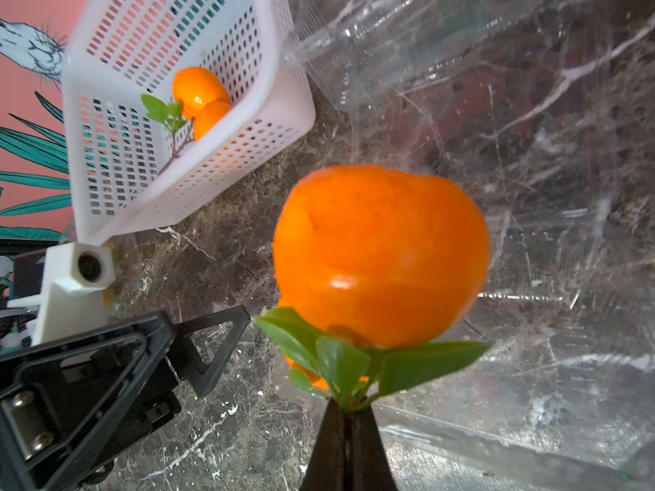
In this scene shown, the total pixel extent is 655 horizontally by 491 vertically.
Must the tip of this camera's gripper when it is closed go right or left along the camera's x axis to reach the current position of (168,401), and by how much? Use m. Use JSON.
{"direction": "left", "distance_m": 0.139}

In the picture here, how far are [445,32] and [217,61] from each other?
29.3 cm

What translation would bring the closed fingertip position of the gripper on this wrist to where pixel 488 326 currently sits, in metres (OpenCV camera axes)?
(0.114, 0.004, 0.104)

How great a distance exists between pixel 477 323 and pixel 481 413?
0.207 feet

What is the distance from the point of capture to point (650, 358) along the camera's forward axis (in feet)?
0.49

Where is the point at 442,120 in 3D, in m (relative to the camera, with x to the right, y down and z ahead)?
(0.095, -0.095, 0.222)

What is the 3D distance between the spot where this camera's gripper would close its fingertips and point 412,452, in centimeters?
18.5

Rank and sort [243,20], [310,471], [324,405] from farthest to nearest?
1. [243,20]
2. [324,405]
3. [310,471]

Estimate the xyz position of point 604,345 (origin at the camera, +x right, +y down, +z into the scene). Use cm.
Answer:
(17.6, 5.9, 16.1)

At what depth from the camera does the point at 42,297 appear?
0.20 meters

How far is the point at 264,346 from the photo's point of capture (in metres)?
0.33

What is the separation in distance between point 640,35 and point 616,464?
24.6cm

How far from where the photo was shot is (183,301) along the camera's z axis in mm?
422

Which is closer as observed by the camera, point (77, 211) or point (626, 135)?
point (626, 135)

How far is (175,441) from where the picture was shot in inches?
16.68

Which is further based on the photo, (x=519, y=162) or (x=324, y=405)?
(x=324, y=405)

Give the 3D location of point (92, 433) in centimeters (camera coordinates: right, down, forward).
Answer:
(-11.0, 8.3, 13.5)

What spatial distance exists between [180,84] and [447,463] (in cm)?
42.3

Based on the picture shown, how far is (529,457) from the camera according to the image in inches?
7.10

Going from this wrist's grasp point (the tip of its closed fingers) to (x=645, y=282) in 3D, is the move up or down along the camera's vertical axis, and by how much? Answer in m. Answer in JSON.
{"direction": "up", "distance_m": 0.032}

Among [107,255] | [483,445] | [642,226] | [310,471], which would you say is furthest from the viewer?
[107,255]

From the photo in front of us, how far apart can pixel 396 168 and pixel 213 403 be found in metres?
0.36

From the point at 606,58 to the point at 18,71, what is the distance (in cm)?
66.5

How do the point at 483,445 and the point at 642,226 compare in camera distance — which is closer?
the point at 642,226

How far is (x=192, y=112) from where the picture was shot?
1.047 feet

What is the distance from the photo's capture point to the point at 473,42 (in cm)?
21.1

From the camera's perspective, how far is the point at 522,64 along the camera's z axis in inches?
7.57
